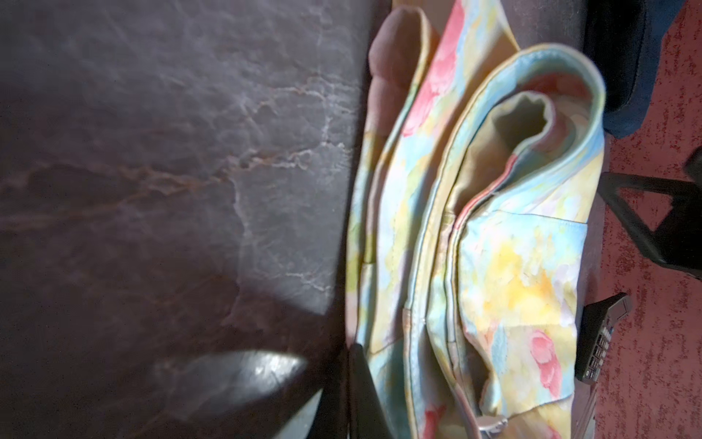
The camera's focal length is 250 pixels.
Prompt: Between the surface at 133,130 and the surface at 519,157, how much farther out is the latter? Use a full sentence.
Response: The offset in depth of the surface at 519,157 relative to the surface at 133,130 is 5.0 centimetres.

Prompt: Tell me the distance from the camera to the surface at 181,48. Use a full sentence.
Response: The range from the camera to the surface at 181,48 is 6.2 centimetres.

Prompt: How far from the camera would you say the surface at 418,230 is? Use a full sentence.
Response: Looking through the camera, the surface at 418,230 is about 10.2 centimetres away.

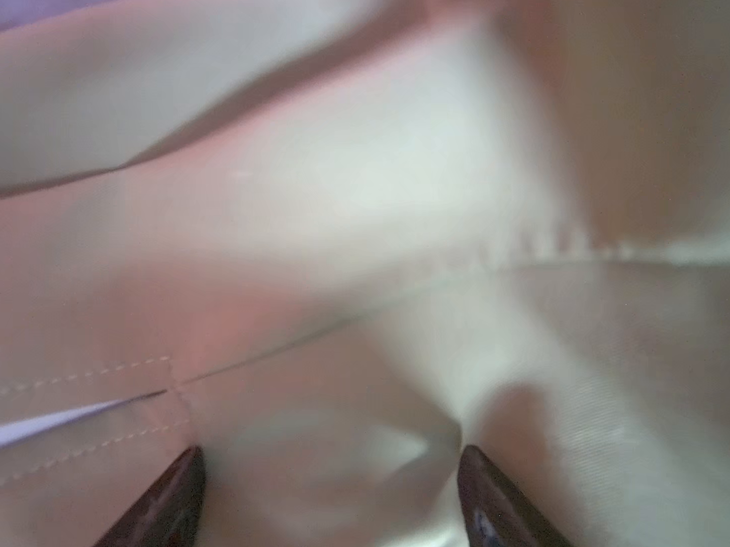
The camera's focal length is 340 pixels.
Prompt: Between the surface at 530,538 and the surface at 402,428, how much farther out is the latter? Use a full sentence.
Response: The offset in depth of the surface at 402,428 relative to the surface at 530,538 is 3.6 centimetres.

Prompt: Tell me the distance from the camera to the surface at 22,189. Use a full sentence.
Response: The range from the camera to the surface at 22,189 is 8.9 centimetres.

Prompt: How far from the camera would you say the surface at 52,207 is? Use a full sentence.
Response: Looking through the camera, the surface at 52,207 is about 9.0 centimetres away.

